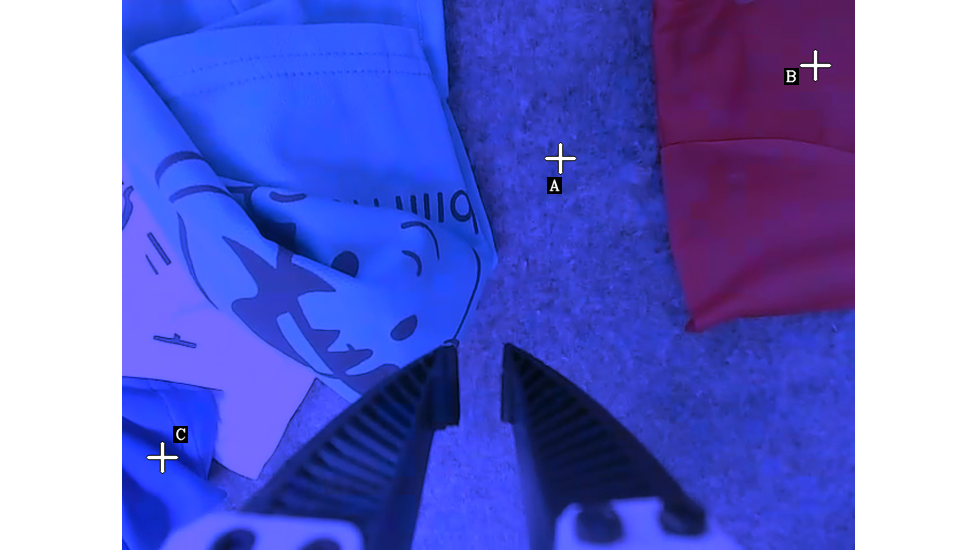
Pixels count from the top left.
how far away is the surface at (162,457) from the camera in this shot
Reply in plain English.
In this image, the depth of the surface at (162,457) is roughly 23.1 centimeters.
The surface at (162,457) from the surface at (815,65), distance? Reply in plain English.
The surface at (815,65) lies at a distance from the surface at (162,457) of about 32.4 centimeters.
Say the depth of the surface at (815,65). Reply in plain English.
From the lens, the surface at (815,65) is about 20.9 centimeters away.
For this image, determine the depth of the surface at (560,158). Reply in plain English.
In camera coordinates, the surface at (560,158) has a depth of 22.8 centimeters.
